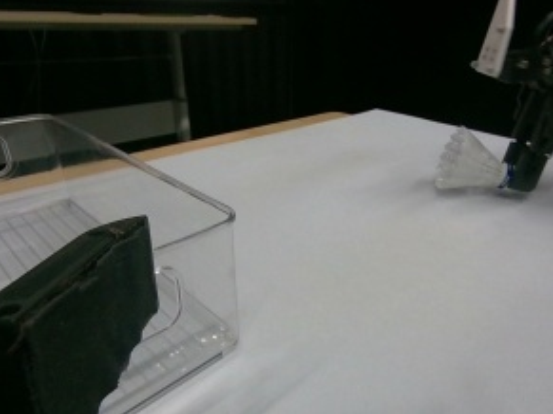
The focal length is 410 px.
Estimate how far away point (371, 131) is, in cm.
62.7
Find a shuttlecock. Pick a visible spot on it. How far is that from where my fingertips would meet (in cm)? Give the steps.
Where the fingertips would meet: pixel (354, 246), depth ≈ 11.4 cm
Shuttlecock: pixel (470, 162), depth ≈ 40.7 cm
Forward = object depth − fingertip depth = 40.7 − 11.4 = 29.3 cm
Right of the fingertips ≈ 13.9 cm
Down from the fingertips ≈ -6.3 cm
Total distance = √(forward² + right² + down²) = √(29.3² + 13.9² + (-6.3)²) = 33.0 cm
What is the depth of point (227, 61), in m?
2.075
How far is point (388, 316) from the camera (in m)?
0.250
